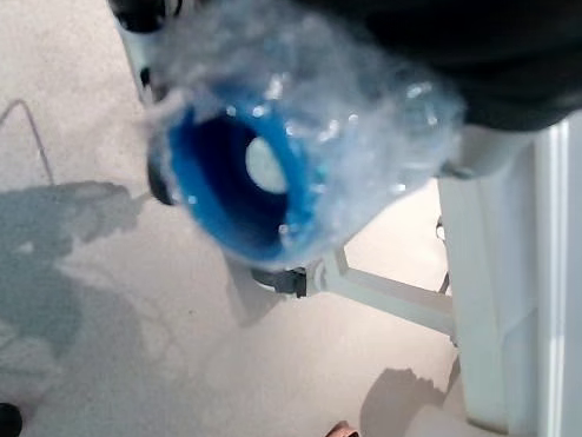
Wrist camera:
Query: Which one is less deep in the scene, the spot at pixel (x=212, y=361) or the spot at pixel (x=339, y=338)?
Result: the spot at pixel (x=212, y=361)
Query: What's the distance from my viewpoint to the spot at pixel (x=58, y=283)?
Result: 51.1 centimeters
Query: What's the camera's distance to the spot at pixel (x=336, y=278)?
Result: 59.8 centimeters
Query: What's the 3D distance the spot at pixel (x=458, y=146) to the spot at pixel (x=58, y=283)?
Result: 57.3 centimeters
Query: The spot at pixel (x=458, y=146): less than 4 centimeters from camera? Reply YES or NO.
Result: NO
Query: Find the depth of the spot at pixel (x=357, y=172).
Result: 8.1 centimeters
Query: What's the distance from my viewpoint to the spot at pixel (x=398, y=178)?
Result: 8.9 centimeters
